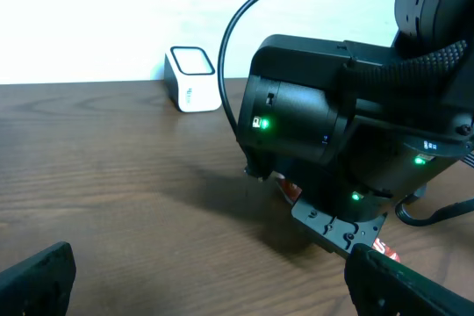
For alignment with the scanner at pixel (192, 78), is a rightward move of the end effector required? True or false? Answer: False.
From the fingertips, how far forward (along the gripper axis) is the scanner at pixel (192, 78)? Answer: Approximately 43.6 centimetres.
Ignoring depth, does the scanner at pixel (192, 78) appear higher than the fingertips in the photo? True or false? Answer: True.
